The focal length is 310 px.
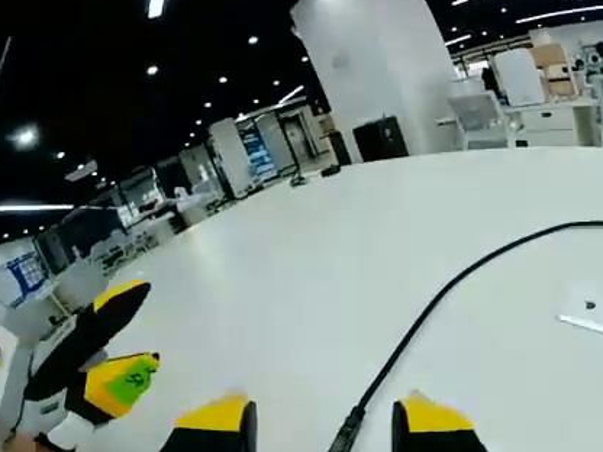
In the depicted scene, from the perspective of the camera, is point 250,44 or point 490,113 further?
point 250,44

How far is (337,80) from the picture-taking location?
2.864 metres

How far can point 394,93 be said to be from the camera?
239.9 cm

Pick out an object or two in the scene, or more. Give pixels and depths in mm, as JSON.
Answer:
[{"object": "USB connector", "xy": [345, 444], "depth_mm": 156}]

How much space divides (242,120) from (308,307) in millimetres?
5693

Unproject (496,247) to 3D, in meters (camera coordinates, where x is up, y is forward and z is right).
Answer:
(-0.021, 0.308, 0.230)

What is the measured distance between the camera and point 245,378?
274mm

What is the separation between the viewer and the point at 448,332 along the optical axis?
22.5 centimetres

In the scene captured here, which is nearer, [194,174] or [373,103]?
[373,103]

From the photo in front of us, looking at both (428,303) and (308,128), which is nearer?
(428,303)

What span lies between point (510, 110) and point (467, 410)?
2.157 metres

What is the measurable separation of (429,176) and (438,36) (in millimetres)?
2838

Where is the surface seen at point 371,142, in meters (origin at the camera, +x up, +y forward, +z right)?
(0.723, 2.509, 0.591)

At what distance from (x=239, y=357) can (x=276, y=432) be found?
12.8cm

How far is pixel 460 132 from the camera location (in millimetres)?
2176

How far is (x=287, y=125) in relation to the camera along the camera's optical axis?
5693 mm

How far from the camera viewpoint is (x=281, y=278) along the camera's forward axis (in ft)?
1.564

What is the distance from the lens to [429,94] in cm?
248.2
